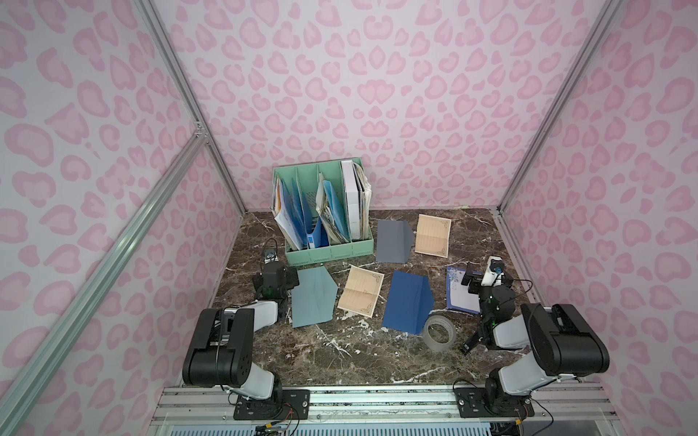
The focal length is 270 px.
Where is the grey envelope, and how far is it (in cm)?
(395, 239), 113.6 cm
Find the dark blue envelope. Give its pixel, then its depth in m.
(410, 302), 0.945 m
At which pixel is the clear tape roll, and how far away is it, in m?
(445, 322), 0.864 m
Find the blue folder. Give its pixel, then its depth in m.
(331, 194), 0.927 m
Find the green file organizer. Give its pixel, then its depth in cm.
(321, 210), 91.6 cm
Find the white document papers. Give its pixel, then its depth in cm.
(284, 211), 90.6 cm
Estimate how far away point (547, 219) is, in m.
1.006
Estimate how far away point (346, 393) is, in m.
0.786
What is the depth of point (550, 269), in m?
0.982
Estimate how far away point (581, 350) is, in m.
0.453
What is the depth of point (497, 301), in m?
0.699
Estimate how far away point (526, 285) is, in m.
1.008
